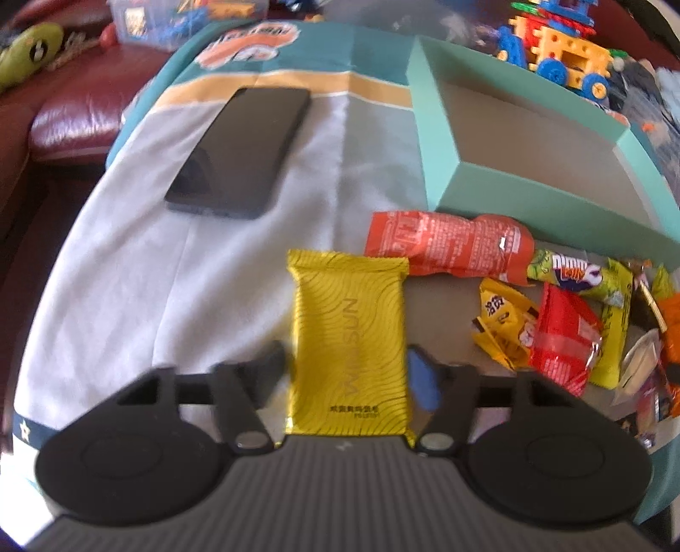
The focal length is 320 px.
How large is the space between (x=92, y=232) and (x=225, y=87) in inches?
7.99

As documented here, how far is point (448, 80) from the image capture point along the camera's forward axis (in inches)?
12.78

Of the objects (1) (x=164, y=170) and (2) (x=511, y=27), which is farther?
(2) (x=511, y=27)

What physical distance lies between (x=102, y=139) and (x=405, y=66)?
52.5cm

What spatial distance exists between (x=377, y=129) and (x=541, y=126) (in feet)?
0.799

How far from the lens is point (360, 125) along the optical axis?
25.9 centimetres

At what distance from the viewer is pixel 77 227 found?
191mm

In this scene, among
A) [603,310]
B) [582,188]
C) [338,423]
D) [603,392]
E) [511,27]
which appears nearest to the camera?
[338,423]

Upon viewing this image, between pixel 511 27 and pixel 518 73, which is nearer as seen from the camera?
pixel 518 73

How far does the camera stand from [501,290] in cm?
17.6

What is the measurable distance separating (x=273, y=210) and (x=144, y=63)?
20.79 inches

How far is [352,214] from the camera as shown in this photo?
212 mm

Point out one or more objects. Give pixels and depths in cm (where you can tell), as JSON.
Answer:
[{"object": "dark red sofa", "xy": [72, 114]}, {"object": "yellow WINSUN packet", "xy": [349, 335], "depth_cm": 15.1}, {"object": "red-orange pouch", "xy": [450, 246], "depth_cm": 19.5}, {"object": "black phone", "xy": [242, 148], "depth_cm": 22.6}, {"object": "open teal box", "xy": [442, 131], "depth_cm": 20.1}]

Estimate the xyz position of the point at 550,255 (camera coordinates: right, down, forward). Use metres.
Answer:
(0.153, -0.013, 0.198)

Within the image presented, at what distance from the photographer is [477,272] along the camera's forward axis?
0.645 ft

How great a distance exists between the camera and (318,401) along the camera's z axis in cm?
13.6

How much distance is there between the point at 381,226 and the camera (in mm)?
196

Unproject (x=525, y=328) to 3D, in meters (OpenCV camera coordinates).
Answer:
(0.101, 0.030, 0.153)
